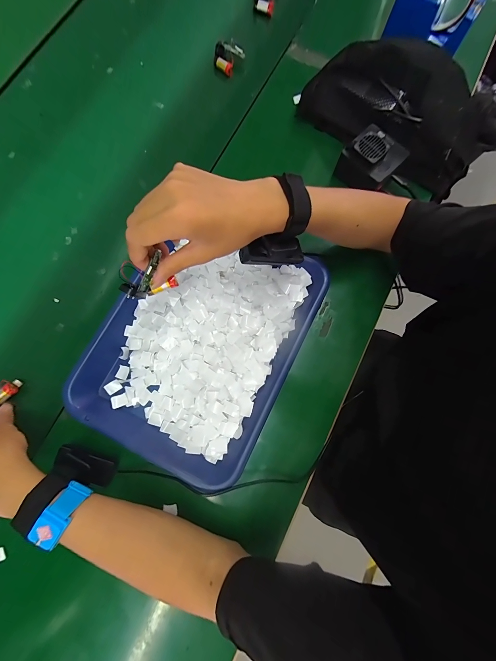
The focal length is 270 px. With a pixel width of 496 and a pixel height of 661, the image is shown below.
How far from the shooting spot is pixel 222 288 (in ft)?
1.259

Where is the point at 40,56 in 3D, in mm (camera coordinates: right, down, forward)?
(-369, -488, 474)

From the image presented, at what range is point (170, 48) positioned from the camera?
478 mm

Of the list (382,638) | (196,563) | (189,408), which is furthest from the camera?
(189,408)

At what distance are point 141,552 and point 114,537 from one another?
32 mm

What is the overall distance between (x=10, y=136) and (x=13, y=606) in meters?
0.764

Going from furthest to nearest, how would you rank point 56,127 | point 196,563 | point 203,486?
point 56,127 > point 203,486 > point 196,563

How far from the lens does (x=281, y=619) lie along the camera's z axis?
209 millimetres

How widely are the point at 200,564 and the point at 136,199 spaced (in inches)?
19.62

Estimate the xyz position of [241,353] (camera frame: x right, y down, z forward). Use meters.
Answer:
(-0.010, 0.032, 0.369)

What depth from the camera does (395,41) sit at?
371 mm

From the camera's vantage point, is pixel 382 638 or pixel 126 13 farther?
pixel 126 13

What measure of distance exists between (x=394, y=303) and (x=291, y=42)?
1.709ft

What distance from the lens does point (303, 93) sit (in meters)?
0.445

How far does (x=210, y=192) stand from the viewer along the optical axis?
21.7cm

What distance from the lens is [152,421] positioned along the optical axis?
360 mm

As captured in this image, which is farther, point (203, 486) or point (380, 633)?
point (203, 486)

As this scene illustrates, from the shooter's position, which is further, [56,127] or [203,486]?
[56,127]

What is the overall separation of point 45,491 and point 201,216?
12.50 inches

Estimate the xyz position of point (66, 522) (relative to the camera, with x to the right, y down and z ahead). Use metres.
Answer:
(-0.175, 0.185, 0.257)

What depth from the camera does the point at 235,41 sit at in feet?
1.578

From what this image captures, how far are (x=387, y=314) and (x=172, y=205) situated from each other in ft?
1.442

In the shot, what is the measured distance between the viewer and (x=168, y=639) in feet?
1.052
